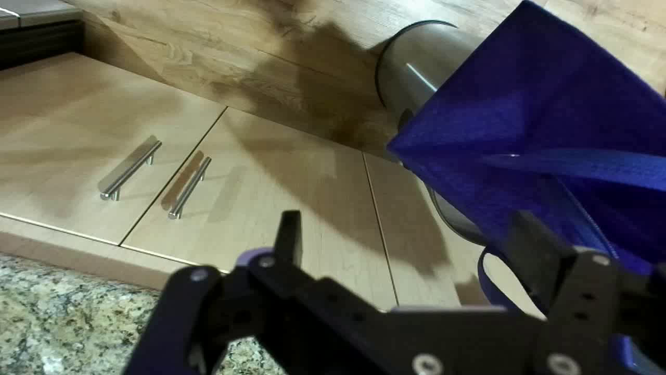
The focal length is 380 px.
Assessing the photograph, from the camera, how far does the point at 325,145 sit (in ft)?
3.442

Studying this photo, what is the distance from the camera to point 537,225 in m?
0.142

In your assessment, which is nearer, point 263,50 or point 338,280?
point 338,280

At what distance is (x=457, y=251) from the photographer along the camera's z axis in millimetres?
792

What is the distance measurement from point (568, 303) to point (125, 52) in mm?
1152

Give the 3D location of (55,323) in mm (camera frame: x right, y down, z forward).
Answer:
(-296, 143, 404)

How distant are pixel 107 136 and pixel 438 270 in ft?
2.148

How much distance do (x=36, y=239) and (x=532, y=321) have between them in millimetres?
546

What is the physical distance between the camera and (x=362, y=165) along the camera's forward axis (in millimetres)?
1019

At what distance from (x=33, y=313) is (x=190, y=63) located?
0.770 meters

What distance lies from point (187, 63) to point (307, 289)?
1053mm

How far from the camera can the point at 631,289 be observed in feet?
0.366

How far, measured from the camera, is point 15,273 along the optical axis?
0.392 meters

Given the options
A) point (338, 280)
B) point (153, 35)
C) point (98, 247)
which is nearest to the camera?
point (98, 247)

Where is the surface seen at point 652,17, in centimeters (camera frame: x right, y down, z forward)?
(83.3, -45.0, 100.5)

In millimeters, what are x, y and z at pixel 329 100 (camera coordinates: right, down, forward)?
(-18, -246, 1068)

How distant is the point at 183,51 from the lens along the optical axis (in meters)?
0.995

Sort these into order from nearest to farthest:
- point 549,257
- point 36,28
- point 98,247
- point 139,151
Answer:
1. point 549,257
2. point 98,247
3. point 139,151
4. point 36,28

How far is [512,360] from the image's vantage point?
0.081m

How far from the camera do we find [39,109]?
693 mm

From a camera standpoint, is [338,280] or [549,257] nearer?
[549,257]

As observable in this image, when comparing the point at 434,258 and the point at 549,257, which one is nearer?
the point at 549,257

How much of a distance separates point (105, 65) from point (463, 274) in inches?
38.59
